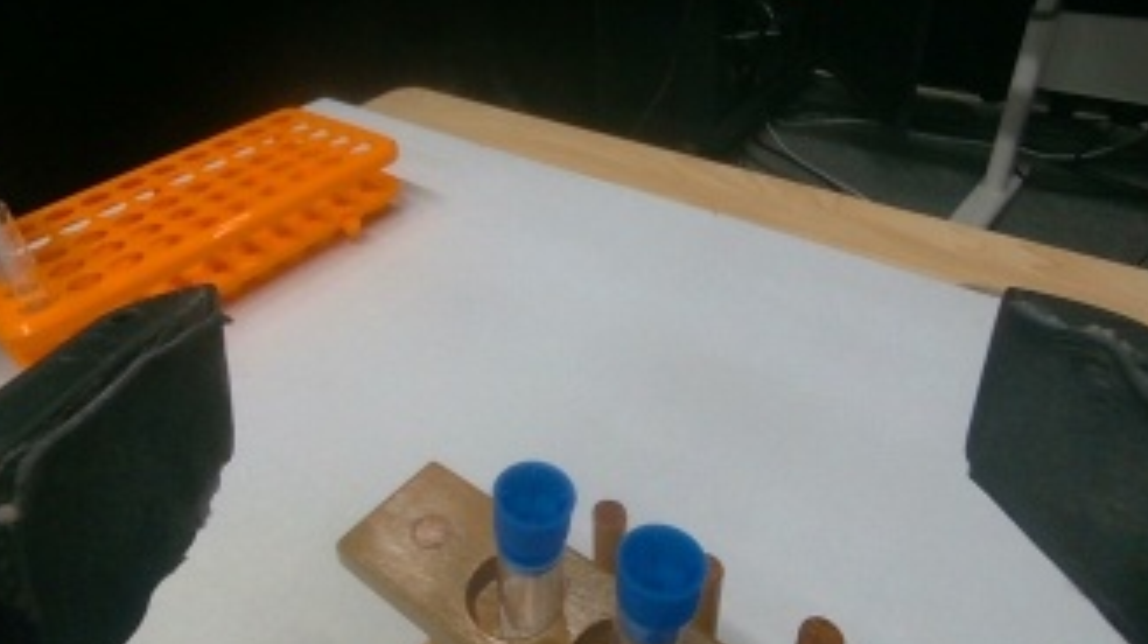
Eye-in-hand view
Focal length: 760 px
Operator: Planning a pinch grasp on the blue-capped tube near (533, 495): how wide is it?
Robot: Close to 0.013 metres.
